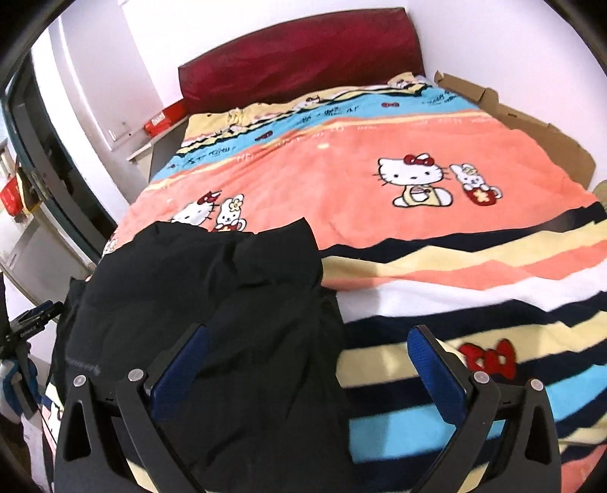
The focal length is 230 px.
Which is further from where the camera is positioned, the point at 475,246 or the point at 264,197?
the point at 264,197

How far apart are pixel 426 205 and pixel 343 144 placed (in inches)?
13.17

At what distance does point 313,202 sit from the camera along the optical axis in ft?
1.449

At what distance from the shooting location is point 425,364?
8.8 centimetres

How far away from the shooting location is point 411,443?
0.476ft

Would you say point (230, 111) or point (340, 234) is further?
point (230, 111)

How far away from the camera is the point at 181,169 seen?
87.4 cm

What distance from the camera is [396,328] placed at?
0.242 meters

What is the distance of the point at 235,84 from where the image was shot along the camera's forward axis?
1034 mm

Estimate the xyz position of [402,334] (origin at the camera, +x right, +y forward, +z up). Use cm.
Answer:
(10.3, 23.6, -8.4)

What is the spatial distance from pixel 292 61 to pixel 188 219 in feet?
3.581

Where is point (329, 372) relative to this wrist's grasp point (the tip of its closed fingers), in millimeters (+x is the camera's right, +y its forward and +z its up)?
(19, 86, -78)

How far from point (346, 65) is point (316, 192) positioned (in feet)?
3.463

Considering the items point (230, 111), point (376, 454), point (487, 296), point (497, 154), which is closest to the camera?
point (376, 454)

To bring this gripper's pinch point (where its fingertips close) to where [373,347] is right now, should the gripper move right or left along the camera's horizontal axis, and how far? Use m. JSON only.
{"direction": "right", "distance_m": 0.070}

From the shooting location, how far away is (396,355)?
0.227m

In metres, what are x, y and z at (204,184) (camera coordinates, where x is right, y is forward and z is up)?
(-0.329, 0.657, 0.233)

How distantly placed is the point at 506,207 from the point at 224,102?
1.459 m

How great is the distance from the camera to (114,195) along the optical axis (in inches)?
38.63

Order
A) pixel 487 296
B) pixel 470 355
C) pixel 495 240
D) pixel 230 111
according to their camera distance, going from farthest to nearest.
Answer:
pixel 230 111, pixel 495 240, pixel 487 296, pixel 470 355

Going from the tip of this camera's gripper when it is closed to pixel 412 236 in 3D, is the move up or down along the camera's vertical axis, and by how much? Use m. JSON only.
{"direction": "up", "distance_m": 0.069}

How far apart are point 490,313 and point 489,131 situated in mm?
591

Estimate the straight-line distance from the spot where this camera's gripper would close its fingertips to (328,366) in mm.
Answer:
116

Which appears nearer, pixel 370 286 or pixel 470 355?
pixel 470 355

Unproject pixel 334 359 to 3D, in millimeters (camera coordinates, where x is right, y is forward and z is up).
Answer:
(26, 228, -106)

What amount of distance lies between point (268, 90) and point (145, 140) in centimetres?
86.5

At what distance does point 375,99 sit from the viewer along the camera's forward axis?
79.3 centimetres
